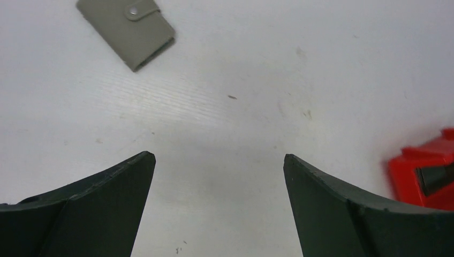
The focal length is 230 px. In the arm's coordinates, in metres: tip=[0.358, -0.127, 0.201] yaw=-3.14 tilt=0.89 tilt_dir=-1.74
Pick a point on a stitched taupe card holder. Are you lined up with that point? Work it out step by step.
Stitched taupe card holder: pixel (128, 21)
Spot straight below the gripper: (196, 141)
Error right in the image ≈ -0.091 m
Error up in the image ≈ 0.156 m
Image right, in the arm's axes = (cos(yaw), sin(yaw)) = (cos(-3.14), sin(-3.14)) = (-1.000, -0.002)
Image up, in the arm's axes = (-sin(yaw), cos(yaw)) = (0.002, -1.000)
Move = error right × image right + error up × image up = -0.091 × (-1.000, -0.002) + 0.156 × (0.002, -1.000) = (0.091, -0.156) m
Target = tip + move = (0.358, -0.127) + (0.091, -0.156) = (0.449, -0.283) m
Length of the move = √(0.091² + (-0.156)²) = 0.181 m
Lined up (within 0.02 m)? 0.181 ≥ 0.02, so no
